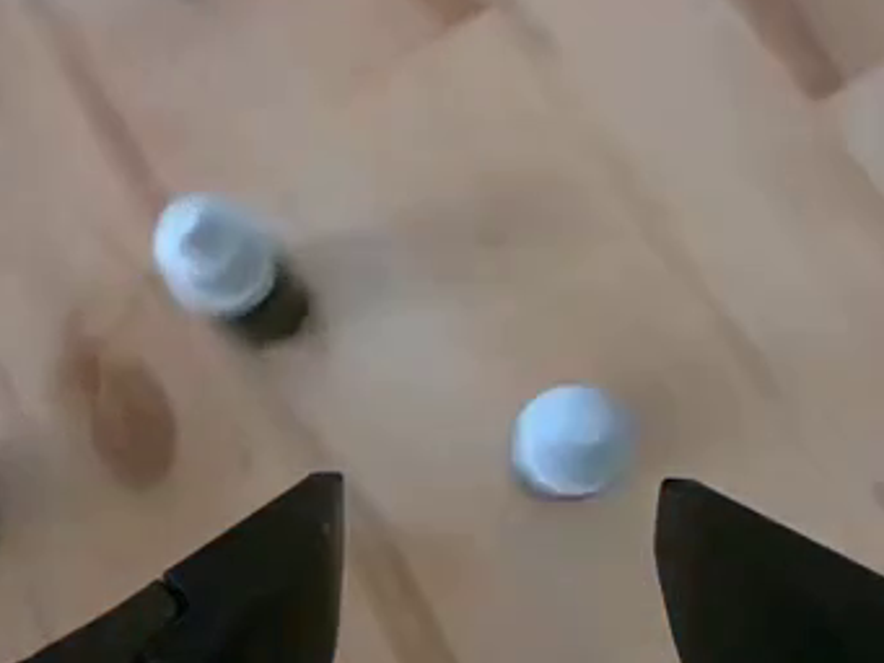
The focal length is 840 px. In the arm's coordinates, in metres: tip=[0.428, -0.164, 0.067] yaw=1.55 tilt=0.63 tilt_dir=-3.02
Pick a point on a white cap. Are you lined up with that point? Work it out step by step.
White cap: pixel (574, 444)
Where the gripper would land if it went straight down: (521, 552)
Error right in the picture ≈ 0.009 m
Error up in the picture ≈ 0.013 m
Picture right, in the arm's axes = (cos(yaw), sin(yaw)) = (cos(1.55), sin(1.55)) = (0.021, 1.000)
Picture up, in the arm's axes = (-sin(yaw), cos(yaw)) = (-1.000, 0.021)
Move = error right × picture right + error up × picture up = 0.009 × (0.021, 1.000) + 0.013 × (-1.000, 0.021) = (-0.013, 0.009) m
Goal = tip + move = (0.428, -0.164) + (-0.013, 0.009) = (0.415, -0.155) m
Distance to move = √((-0.013)² + 0.009²) = 0.016 m
Lined up (within 0.02 m)? 0.016 < 0.02, so yes
